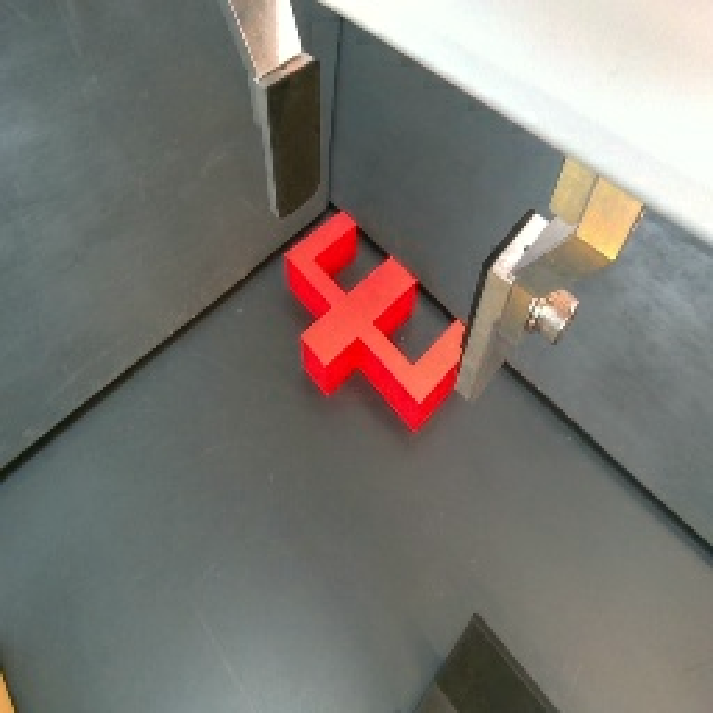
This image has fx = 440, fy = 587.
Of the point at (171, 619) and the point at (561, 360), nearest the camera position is the point at (171, 619).
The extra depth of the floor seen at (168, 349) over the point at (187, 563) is 8.1 cm.
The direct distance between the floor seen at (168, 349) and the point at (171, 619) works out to 16.5 cm.
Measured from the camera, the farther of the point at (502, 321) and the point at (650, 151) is the point at (502, 321).
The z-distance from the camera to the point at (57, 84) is 30.8 cm.
